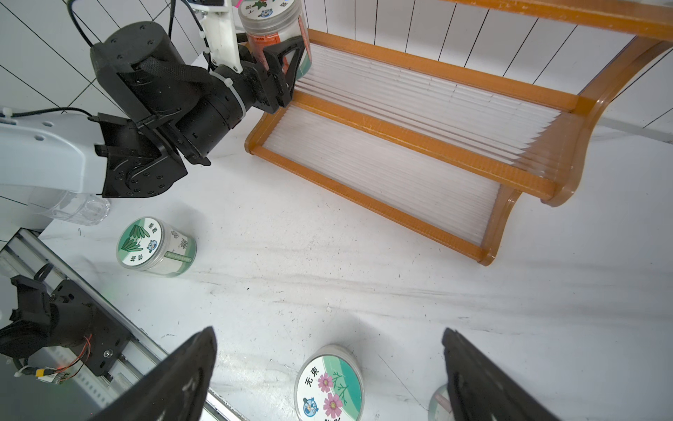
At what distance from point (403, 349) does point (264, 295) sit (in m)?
0.237

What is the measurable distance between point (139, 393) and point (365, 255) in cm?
37.0

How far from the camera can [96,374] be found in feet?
1.261

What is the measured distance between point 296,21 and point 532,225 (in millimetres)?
468

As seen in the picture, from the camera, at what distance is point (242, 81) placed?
0.277 metres

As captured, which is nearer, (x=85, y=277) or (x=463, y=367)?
(x=463, y=367)

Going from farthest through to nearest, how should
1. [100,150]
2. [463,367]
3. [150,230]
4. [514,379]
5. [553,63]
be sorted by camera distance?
[553,63], [150,230], [514,379], [100,150], [463,367]

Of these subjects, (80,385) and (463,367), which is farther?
(80,385)

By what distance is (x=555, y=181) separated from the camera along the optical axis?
263mm

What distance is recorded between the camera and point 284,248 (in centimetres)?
43.7

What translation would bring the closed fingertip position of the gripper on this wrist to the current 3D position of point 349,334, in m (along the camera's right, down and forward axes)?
(0.036, 0.131, 0.276)

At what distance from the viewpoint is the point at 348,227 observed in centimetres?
43.6

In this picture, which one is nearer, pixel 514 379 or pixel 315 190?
pixel 514 379

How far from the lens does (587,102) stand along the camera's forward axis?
0.279 meters

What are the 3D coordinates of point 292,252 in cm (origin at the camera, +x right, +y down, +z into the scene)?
(-6.3, 7.2, 43.1)

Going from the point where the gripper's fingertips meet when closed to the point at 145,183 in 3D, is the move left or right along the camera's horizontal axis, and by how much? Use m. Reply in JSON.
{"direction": "left", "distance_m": 0.198}

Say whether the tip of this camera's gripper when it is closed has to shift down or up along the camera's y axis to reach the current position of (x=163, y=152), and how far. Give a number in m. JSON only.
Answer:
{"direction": "up", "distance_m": 0.109}

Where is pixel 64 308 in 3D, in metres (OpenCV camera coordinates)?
(-0.427, 0.150, 0.383)

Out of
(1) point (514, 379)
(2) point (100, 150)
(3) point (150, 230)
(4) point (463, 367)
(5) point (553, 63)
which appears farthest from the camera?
(5) point (553, 63)

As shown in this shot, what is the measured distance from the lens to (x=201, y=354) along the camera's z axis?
0.085 m

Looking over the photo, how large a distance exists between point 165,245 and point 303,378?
0.290 metres

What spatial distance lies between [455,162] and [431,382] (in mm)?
289

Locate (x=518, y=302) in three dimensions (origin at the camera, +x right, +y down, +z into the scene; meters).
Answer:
(0.293, 0.131, 0.359)

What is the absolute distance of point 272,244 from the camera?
442 mm

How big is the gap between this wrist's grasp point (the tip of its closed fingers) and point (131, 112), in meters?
0.265

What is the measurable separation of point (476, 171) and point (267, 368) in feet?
1.305

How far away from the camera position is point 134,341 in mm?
408
